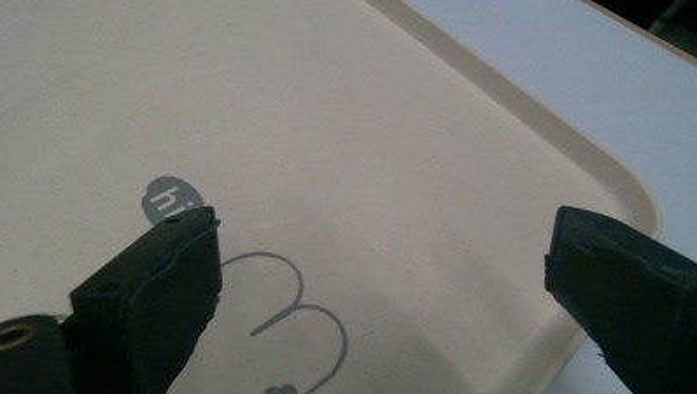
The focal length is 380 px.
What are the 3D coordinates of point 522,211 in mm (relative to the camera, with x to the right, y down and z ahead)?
(75, 6, 164)

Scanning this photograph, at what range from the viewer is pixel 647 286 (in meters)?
0.065

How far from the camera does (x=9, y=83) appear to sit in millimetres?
148

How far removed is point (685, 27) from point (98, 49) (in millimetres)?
1754

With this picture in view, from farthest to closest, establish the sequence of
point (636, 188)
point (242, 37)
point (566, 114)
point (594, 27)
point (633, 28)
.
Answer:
point (633, 28) → point (594, 27) → point (566, 114) → point (242, 37) → point (636, 188)

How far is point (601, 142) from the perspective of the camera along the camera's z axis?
218mm

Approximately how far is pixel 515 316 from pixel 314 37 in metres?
0.175

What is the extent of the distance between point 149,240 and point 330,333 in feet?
0.201

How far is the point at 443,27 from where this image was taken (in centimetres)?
26.7

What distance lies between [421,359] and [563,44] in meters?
0.287

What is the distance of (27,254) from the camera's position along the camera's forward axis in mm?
109

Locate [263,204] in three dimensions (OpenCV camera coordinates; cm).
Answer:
(-3.1, 0.3, 13.8)

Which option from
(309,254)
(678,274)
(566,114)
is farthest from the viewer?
(566,114)

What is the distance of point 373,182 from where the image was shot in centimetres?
15.5

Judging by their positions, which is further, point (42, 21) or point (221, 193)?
point (42, 21)

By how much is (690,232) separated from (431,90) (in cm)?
14.6

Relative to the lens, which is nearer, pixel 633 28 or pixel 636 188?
pixel 636 188

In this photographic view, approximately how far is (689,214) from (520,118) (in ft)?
0.320

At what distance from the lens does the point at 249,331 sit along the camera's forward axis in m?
0.109

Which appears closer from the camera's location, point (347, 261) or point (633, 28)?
point (347, 261)

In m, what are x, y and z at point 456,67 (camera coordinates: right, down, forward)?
(0.064, -0.077, 0.225)

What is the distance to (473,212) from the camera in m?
0.157

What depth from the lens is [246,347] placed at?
106 mm
